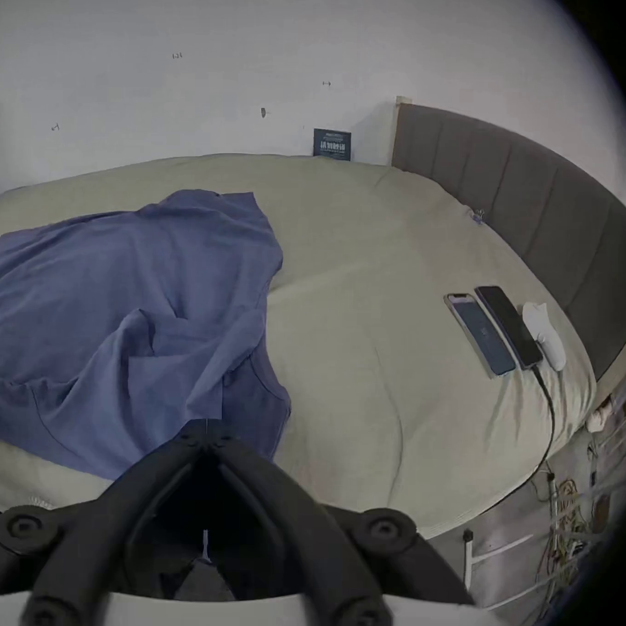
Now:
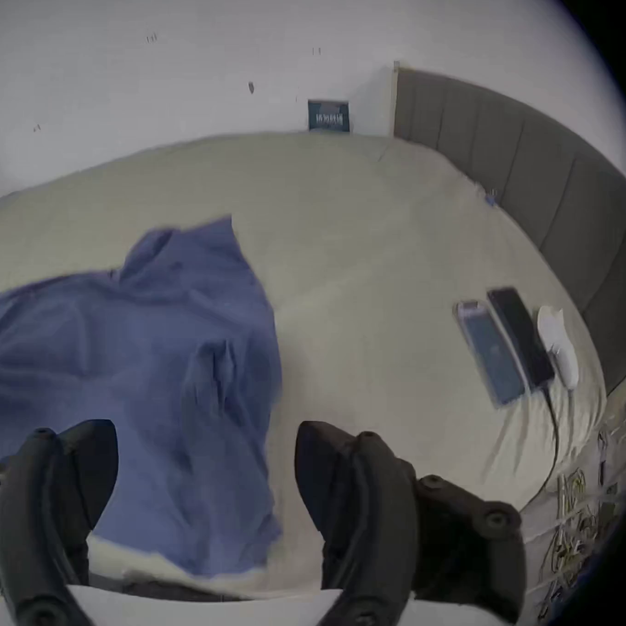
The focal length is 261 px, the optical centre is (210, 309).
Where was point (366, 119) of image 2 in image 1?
[366, 151]
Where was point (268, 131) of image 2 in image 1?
[275, 154]
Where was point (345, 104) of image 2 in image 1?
[348, 134]
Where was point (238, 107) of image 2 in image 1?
[248, 129]
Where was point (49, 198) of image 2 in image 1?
[61, 192]
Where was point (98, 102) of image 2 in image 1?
[118, 109]
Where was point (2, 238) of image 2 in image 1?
[12, 221]
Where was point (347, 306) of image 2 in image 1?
[351, 289]
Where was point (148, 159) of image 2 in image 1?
[161, 167]
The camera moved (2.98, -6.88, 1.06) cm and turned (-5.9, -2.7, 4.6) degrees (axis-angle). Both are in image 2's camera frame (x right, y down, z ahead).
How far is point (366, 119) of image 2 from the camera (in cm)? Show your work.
Same point in image 1: (366, 151)
Lens distortion: too large to triangulate
Estimated depth ≈ 77.0 cm
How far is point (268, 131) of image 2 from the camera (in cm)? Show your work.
Same point in image 1: (275, 154)
Lens distortion: too large to triangulate
Estimated depth ≈ 87.1 cm
